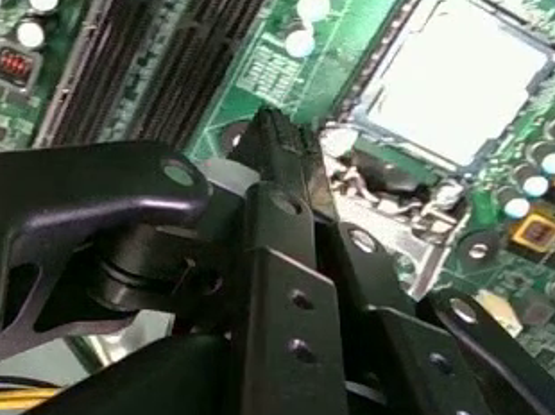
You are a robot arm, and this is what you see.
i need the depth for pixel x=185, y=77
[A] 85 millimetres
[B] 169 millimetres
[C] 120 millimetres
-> B
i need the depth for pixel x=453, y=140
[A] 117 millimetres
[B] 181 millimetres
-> B
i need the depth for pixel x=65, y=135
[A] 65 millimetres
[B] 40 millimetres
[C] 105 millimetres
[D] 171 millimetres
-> D
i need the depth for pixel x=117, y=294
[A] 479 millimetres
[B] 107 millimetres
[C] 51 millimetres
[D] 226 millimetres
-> B
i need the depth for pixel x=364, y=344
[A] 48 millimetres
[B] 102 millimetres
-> B
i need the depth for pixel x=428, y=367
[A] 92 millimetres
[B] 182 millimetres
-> A
